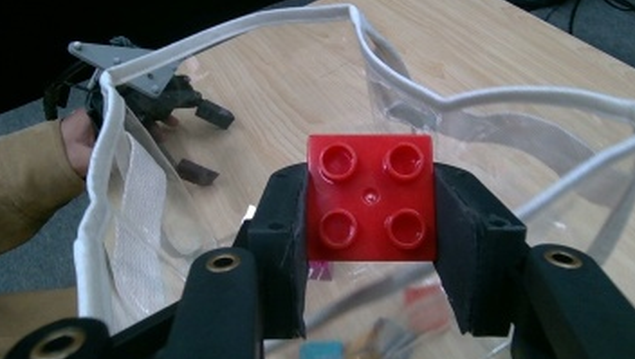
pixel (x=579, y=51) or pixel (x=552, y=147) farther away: Pixel (x=579, y=51)
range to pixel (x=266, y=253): 73 millimeters
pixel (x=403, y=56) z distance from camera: 498 millimeters
